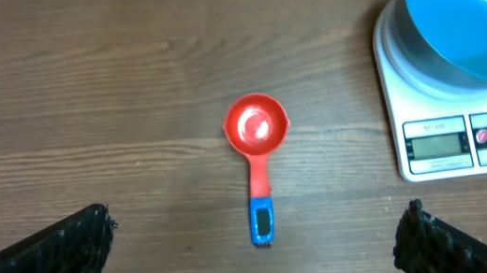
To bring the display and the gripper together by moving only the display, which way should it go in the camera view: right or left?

Left

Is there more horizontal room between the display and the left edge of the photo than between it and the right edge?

Yes

